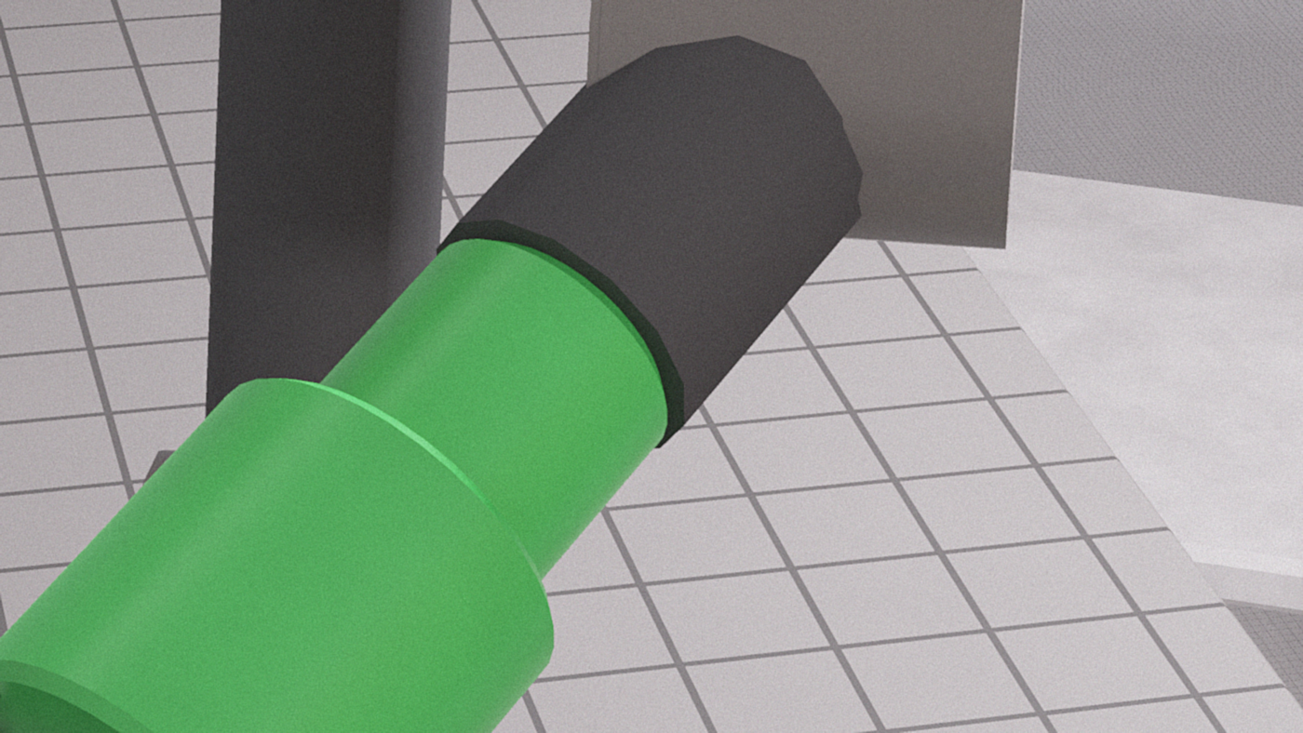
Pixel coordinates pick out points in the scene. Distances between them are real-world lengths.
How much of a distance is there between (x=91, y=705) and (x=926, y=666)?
596 millimetres

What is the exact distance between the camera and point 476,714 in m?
0.57

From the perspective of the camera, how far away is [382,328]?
1.941 ft

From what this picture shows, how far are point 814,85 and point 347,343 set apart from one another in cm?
21.4

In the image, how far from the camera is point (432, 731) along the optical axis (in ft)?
1.83

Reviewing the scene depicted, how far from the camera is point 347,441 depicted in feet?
1.84

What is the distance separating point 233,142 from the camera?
0.81 metres

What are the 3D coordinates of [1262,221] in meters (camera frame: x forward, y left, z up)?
(2.281, -0.345, 0.082)

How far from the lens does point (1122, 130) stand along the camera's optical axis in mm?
3539

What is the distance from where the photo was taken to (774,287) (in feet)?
2.01

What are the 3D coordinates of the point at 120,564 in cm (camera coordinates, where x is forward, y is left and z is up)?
(55.4, 7.3, -2.7)

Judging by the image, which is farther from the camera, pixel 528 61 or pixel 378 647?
pixel 528 61

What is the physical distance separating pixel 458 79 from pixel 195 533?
927mm

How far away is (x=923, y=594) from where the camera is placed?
1.15m

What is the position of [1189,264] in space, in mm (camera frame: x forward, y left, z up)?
(2229, -297, 56)

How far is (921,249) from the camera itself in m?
1.35

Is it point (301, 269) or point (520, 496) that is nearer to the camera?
point (520, 496)

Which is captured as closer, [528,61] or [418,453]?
[418,453]

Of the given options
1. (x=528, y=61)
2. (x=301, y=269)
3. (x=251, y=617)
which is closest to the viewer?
(x=251, y=617)

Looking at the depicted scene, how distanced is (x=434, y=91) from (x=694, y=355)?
0.23m

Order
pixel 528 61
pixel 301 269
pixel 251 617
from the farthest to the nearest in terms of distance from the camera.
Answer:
pixel 528 61
pixel 301 269
pixel 251 617

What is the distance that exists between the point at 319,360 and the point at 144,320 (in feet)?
1.62

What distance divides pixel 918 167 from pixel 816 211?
0.02 metres
